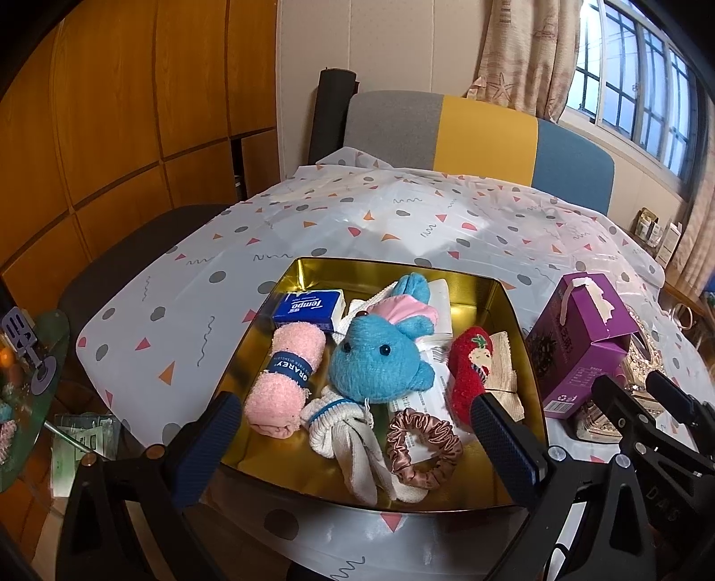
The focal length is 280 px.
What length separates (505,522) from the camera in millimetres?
161

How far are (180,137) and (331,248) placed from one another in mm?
862

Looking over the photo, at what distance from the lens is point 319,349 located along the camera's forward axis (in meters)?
0.278

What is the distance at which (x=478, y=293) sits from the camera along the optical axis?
349mm

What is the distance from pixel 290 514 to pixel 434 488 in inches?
4.73

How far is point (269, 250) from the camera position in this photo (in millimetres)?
469

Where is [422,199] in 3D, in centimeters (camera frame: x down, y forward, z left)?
(-26.7, 59.8, -15.9)

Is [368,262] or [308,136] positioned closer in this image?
[368,262]

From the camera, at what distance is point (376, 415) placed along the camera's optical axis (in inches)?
9.67

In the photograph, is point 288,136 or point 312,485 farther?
point 288,136

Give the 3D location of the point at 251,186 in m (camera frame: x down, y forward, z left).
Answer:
(-0.637, 1.208, 0.521)

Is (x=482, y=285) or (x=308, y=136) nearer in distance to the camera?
(x=482, y=285)

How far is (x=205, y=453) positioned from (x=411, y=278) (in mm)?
256

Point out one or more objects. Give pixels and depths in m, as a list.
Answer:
- blue tissue pack (308, 309): 0.306 m
- pink towel roll (285, 376): 0.236 m
- tin (509, 313): 0.289 m

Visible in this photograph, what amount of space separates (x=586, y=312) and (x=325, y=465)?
10.76 inches

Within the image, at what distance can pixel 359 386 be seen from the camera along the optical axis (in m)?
0.202

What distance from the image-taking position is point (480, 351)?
224 millimetres

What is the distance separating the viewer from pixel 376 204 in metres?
0.577
